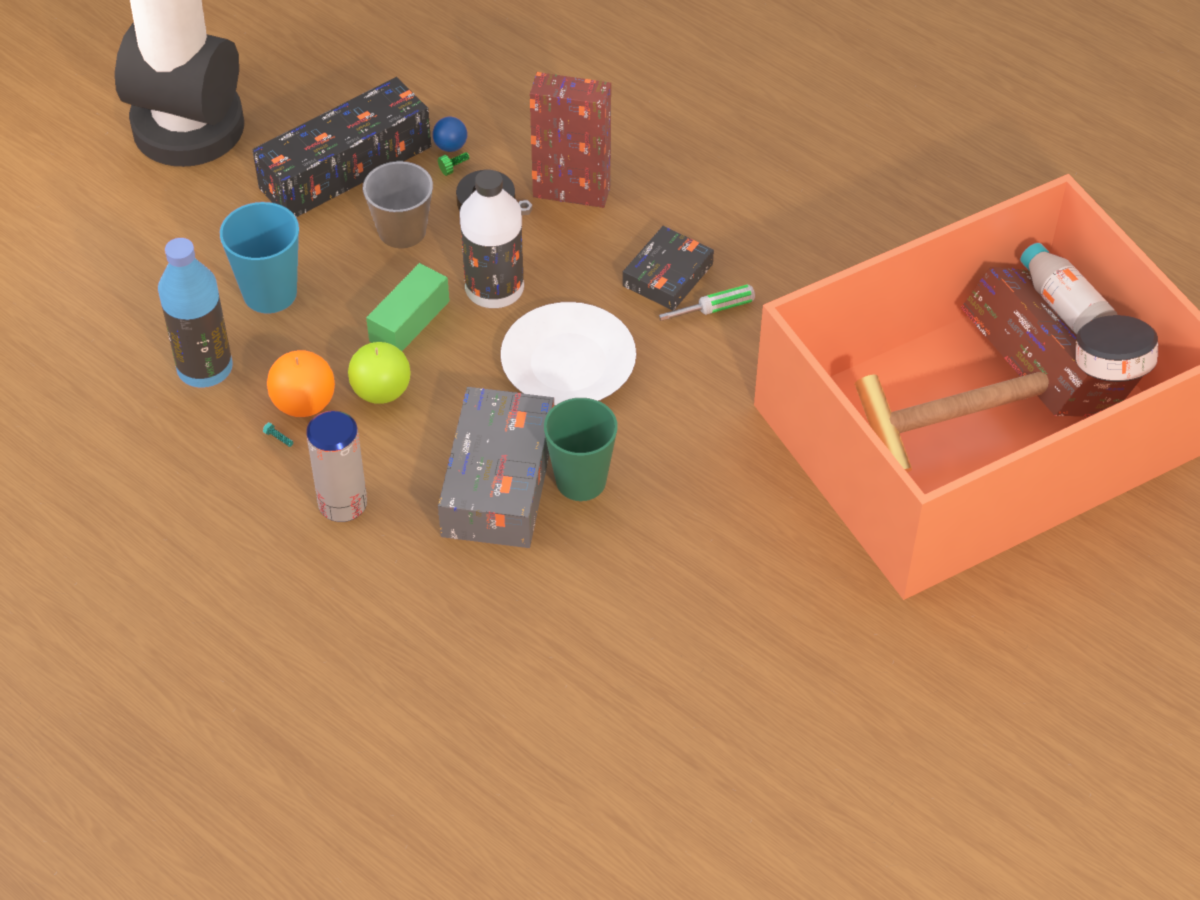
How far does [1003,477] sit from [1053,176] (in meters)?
0.61

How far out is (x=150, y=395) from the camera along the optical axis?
99.18 inches

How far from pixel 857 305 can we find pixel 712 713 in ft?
1.62

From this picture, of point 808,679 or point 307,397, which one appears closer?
point 808,679

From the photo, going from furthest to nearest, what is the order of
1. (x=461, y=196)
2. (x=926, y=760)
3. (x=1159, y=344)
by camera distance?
(x=461, y=196) > (x=1159, y=344) > (x=926, y=760)

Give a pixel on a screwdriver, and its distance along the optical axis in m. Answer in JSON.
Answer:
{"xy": [716, 302], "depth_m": 2.579}

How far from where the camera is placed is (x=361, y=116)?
269.5 cm

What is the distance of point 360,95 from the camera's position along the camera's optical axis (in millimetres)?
2718

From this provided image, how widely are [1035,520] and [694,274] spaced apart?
50.3cm

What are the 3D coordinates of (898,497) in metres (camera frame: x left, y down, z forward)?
(-0.302, 0.048, 2.262)

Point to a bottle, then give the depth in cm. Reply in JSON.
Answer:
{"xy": [1064, 288], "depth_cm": 245.7}

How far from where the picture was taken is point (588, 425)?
7.933 ft

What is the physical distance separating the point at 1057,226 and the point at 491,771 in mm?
908

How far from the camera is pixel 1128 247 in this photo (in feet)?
7.97

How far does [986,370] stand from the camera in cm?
254.0

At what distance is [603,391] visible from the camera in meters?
2.50

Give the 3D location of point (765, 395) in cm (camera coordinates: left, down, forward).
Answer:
(-18.3, -6.0, 247.1)

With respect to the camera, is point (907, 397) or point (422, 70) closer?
point (907, 397)

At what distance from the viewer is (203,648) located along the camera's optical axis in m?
2.31
